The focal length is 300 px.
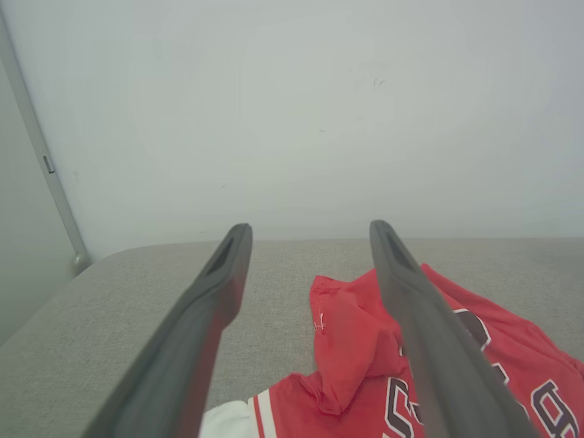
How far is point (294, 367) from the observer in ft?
0.936

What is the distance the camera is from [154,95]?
582mm

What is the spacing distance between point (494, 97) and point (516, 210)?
0.885ft

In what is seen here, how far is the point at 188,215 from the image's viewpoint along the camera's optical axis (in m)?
0.692

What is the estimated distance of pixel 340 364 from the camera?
0.762ft

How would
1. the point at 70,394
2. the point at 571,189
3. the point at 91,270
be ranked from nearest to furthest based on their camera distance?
the point at 70,394 < the point at 91,270 < the point at 571,189

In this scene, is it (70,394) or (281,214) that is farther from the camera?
(281,214)

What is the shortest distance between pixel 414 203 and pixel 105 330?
57.7cm

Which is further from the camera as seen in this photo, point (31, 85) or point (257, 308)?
point (31, 85)

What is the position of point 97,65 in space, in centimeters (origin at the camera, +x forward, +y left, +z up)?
(56.5, 35.3, 28.0)

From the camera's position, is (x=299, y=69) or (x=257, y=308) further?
(x=299, y=69)

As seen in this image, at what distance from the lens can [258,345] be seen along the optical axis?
1.027 feet

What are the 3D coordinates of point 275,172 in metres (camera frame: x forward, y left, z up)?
(0.632, 0.033, 0.098)

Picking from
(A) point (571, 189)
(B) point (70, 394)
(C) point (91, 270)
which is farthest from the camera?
(A) point (571, 189)

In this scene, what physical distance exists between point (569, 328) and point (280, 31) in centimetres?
60.4

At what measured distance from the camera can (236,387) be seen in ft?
0.899

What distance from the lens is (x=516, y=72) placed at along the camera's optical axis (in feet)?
1.688

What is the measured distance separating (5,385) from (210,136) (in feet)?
1.513

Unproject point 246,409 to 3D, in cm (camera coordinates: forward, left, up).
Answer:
(25.5, 3.8, -15.8)

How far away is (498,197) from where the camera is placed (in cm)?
62.2

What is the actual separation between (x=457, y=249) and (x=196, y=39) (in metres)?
0.573

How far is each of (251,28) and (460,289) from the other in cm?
53.1

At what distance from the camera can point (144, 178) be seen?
0.660 meters
